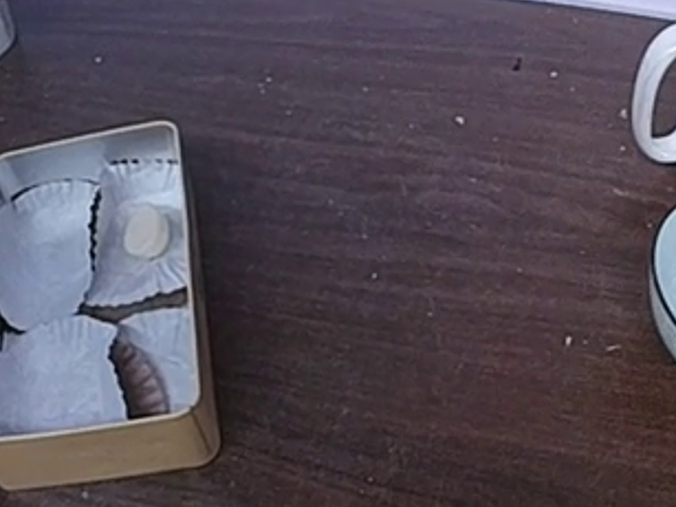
Prompt: Using depth, how far is the surface at 124,307 from the surface at 234,375?
Response: about 0.073 metres

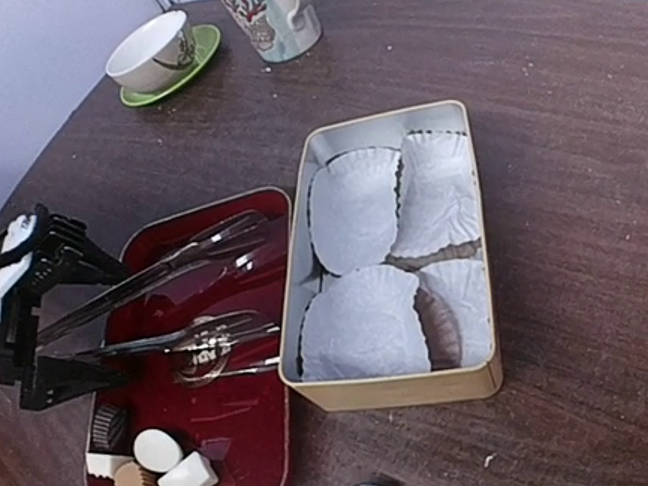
Prompt: Using depth, how far is the surface at 505,114 from the surface at 23,26?
Response: about 0.700 metres

